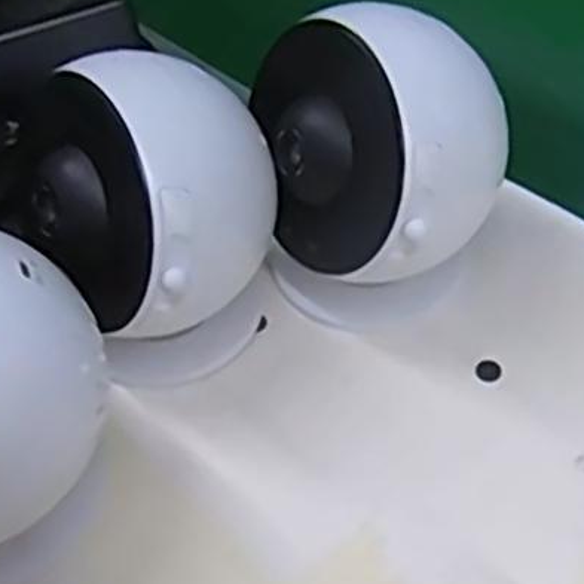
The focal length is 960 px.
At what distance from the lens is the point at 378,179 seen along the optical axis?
1.132 ft

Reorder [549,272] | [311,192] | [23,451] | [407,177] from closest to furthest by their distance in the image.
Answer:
[23,451] → [407,177] → [311,192] → [549,272]

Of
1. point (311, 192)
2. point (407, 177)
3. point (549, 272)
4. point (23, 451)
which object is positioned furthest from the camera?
point (549, 272)

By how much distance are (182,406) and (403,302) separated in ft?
0.351

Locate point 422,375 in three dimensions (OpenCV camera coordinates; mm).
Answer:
(54, 34, 395)

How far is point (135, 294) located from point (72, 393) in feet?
0.164

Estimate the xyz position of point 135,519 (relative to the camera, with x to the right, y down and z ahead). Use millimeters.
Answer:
(-58, 84, 360)

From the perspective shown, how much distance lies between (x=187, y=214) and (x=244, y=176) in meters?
0.032

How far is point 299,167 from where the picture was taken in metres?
0.368

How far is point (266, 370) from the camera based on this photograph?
40.1 centimetres

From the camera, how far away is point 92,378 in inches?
12.14

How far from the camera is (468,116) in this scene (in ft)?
1.151

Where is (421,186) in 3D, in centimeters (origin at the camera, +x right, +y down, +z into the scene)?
(4.6, -3.7, 33.7)

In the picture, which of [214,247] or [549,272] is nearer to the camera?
[214,247]

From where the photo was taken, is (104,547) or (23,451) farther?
(104,547)

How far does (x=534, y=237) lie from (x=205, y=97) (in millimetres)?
173

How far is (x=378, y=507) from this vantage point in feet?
1.168

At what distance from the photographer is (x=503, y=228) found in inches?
17.31

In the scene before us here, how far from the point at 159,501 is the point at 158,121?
0.141m

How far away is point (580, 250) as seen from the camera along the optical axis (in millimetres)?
431

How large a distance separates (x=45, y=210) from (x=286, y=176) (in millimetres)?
92

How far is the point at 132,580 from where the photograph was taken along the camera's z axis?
0.345 meters
